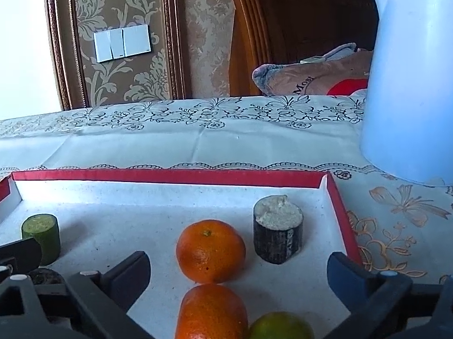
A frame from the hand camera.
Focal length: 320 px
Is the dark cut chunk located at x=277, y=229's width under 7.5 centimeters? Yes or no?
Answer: Yes
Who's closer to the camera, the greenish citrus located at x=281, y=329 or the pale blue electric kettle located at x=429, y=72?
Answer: The greenish citrus
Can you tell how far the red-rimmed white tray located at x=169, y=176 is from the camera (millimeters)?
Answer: 270 millimeters
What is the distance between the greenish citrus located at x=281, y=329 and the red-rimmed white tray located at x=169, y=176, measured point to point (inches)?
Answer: 6.7 inches
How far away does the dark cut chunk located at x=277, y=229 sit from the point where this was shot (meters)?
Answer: 0.203 meters
